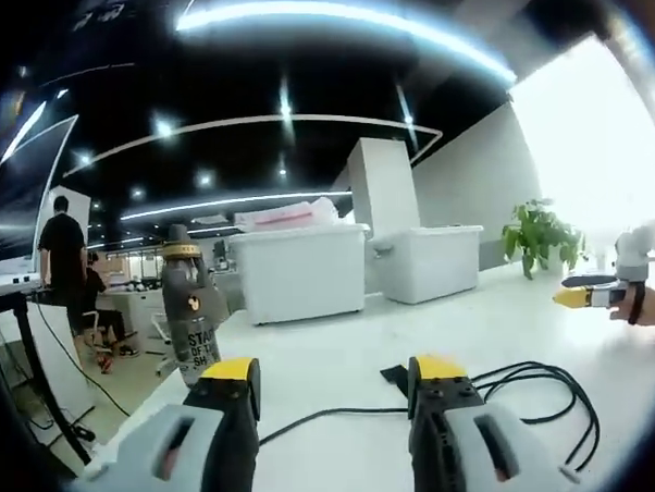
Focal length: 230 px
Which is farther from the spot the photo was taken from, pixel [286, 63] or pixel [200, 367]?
Pixel [286, 63].
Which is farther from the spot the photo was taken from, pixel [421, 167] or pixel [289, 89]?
Pixel [421, 167].
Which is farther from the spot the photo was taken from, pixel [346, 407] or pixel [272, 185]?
Pixel [272, 185].
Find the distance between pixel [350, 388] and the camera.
0.9 feet.
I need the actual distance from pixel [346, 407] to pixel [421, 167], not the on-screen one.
15.0 feet.
